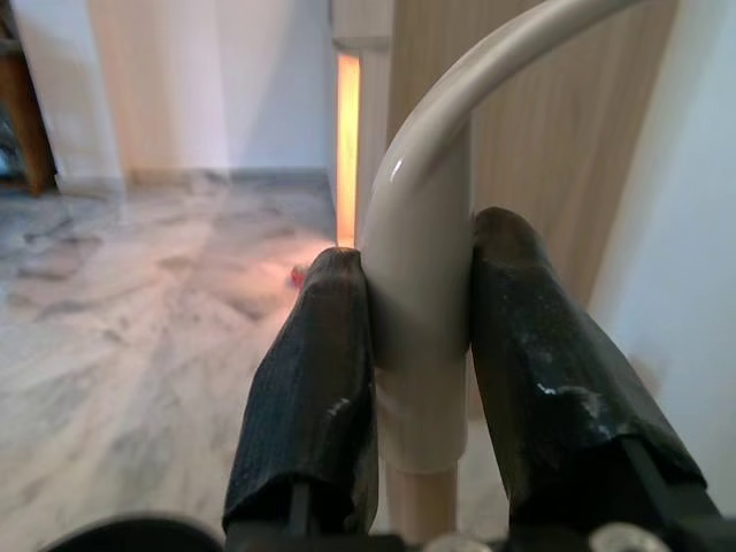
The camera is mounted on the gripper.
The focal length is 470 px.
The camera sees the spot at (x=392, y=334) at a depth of 0.08 metres.
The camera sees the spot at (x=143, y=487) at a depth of 0.86 metres.
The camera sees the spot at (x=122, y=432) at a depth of 0.98 metres.
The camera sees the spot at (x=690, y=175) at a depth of 0.72 metres.
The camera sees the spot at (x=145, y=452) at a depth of 0.94 metres.
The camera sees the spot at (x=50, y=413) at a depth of 1.03 metres.
